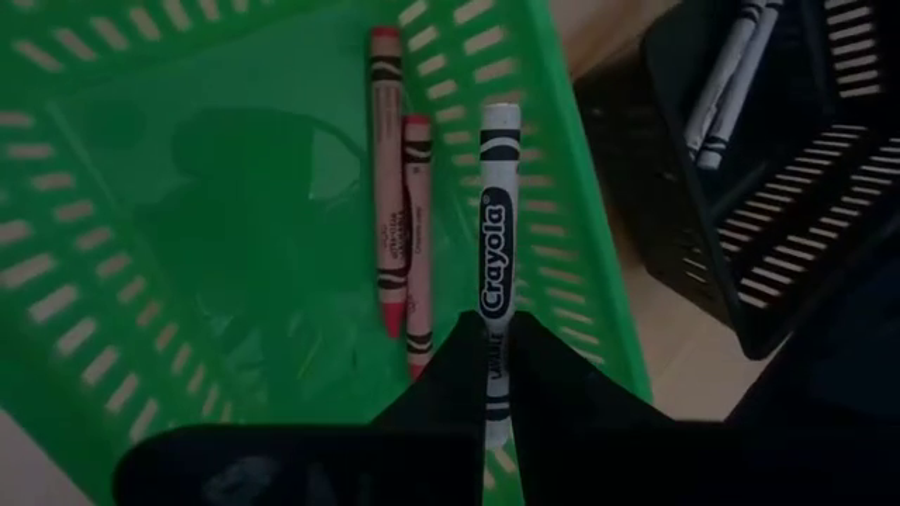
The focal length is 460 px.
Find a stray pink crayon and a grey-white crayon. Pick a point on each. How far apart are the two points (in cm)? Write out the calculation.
Stray pink crayon: at (386, 69), depth ≈ 12.8 cm
Grey-white crayon: at (501, 117), depth ≈ 9.4 cm
Difference across the image ≈ 3.7 cm
Depth difference = 12.8 - 9.4 = 3.4 cm
Total distance = sqrt(difference across the image^2 + depth difference^2) = sqrt(3.7^2 + 3.4^2) = 5.0 cm
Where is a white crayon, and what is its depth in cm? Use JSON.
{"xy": [726, 63], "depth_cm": 17.8}
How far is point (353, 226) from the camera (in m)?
0.14
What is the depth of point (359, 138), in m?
0.14
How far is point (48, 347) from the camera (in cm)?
8.0
